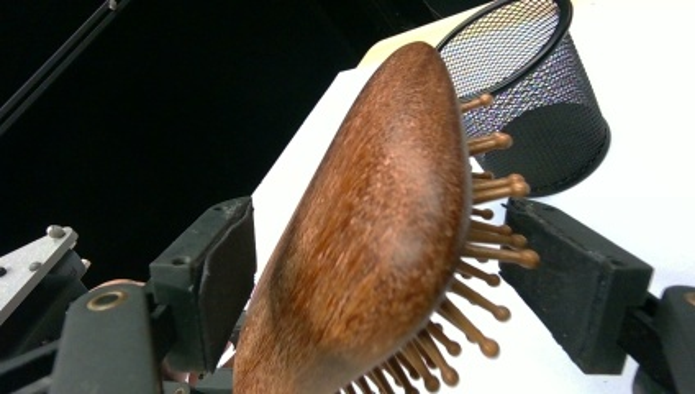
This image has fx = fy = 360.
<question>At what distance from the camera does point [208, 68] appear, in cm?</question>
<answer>120.3 cm.</answer>
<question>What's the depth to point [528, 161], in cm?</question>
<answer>22.0 cm.</answer>
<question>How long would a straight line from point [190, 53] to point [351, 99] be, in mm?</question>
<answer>874 mm.</answer>
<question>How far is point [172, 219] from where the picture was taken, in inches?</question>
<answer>47.8 in.</answer>
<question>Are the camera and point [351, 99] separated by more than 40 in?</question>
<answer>No.</answer>
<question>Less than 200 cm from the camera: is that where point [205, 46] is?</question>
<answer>Yes.</answer>
